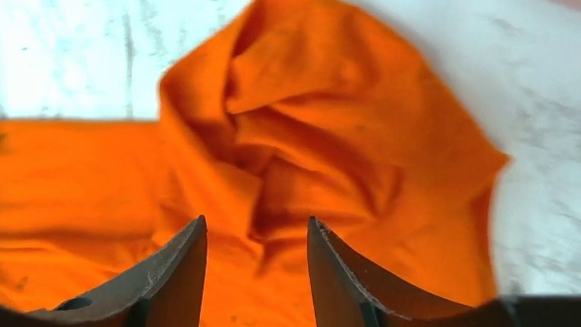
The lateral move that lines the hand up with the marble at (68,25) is 138 mm to the left.
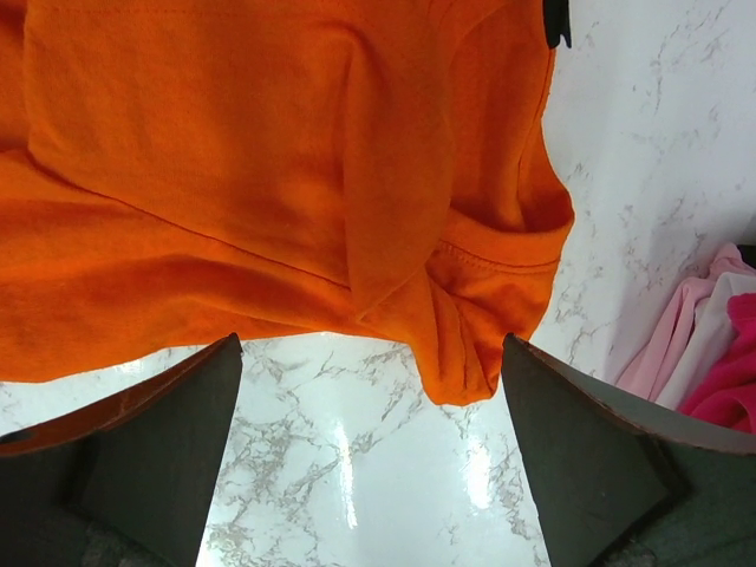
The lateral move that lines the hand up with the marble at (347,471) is 14 mm to the left.
